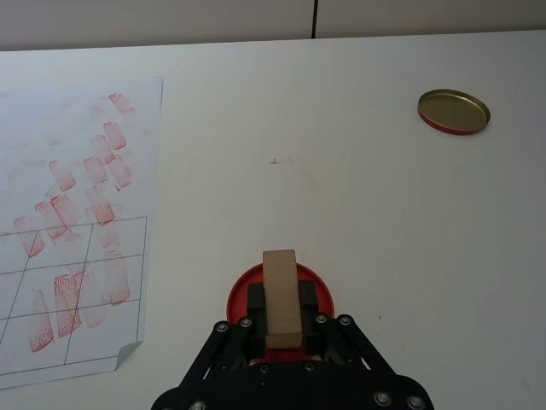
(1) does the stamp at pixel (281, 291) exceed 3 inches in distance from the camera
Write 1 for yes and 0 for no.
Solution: 1
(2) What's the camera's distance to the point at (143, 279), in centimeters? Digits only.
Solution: 23.1
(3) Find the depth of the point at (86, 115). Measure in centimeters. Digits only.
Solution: 32.2
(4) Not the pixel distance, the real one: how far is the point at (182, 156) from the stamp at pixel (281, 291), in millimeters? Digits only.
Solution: 177
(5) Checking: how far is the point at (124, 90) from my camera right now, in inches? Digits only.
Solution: 13.6
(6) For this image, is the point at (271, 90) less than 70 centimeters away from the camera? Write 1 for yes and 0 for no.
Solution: 1
